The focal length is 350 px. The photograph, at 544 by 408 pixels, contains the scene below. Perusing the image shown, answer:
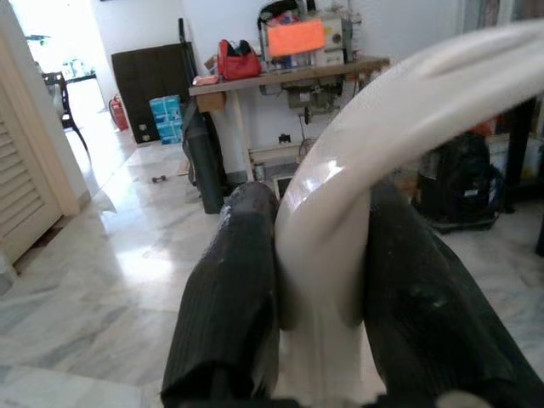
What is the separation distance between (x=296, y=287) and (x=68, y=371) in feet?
4.19

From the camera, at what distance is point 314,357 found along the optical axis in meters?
0.08

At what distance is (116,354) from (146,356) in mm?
109

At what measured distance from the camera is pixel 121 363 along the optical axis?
1054mm

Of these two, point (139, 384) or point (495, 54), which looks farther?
point (139, 384)

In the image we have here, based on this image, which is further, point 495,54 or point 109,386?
point 109,386

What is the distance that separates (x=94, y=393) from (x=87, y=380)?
0.06m

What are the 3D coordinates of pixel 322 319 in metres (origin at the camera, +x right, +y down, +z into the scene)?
(0.011, 0.026, 0.073)

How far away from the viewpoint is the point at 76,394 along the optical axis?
3.218 feet

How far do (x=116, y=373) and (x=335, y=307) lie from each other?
46.41 inches

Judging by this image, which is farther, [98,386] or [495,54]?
[98,386]

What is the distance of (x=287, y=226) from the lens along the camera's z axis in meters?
0.07

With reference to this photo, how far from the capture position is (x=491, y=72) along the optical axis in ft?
0.29

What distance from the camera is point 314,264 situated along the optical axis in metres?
0.07

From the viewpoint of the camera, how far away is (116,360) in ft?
3.50

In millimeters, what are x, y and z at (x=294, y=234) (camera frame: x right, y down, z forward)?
(4, 7, 65)

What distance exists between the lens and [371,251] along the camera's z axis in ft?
0.21
